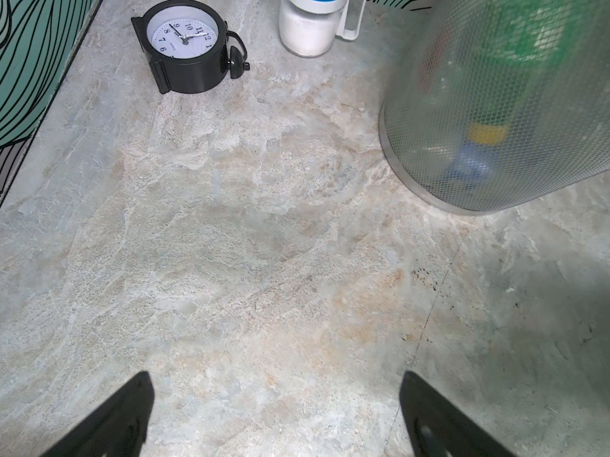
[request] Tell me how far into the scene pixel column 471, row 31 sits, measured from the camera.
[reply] Pixel column 471, row 31 sits about 21.5 centimetres away.
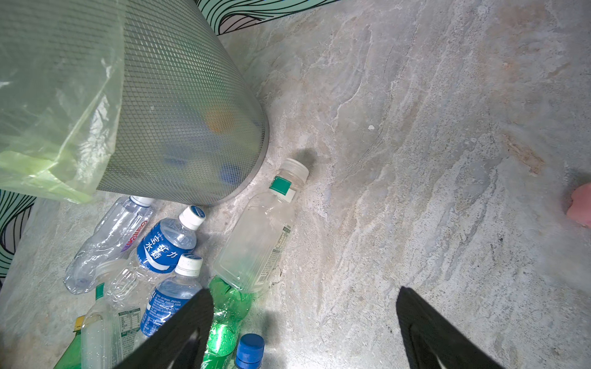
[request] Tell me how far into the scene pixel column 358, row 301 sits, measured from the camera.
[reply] Pixel column 358, row 301 sits about 24.7 centimetres away.
